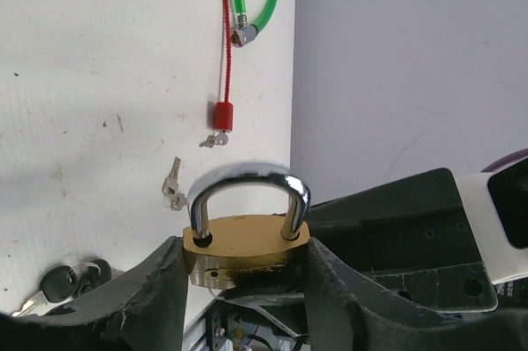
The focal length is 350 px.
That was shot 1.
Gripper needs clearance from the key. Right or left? Right
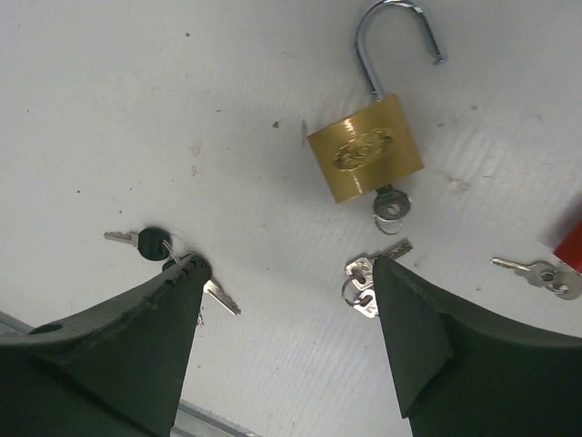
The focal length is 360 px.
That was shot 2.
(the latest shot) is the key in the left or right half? Left
